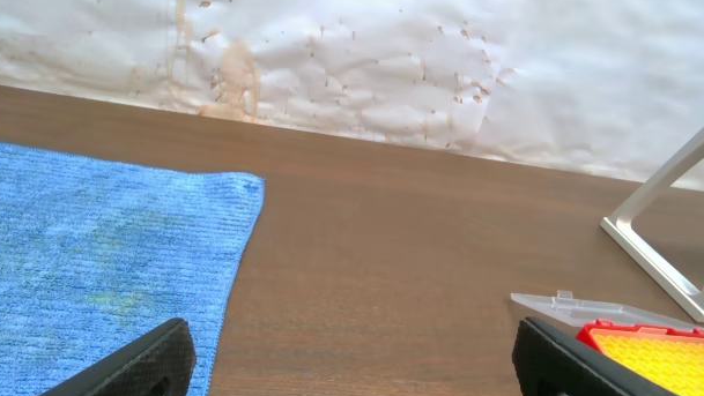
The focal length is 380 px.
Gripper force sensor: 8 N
Of the tip box near column 652, row 352 and the point near column 98, row 260, which one is farther from the camera? -> The point near column 98, row 260.
Relative to the camera, is the point at column 523, row 309 farther off than the point at column 536, row 264? (Y/N) -> N.
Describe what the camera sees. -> A brown wood-look tabletop has a blue towel on the left and a red and yellow box with a clear plastic part on the right. A bent silver metal piece stands near the right edge, and a white sheet with brown stains hangs behind the table. Two dark gripper fingers reach in from the bottom.
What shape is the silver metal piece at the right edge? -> A bent, angled bar
Let me know whether the stand leg near column 657, row 268 is farther from the camera than 90 centimeters. (Y/N) -> N.
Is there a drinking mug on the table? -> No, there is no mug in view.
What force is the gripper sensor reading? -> 8 N
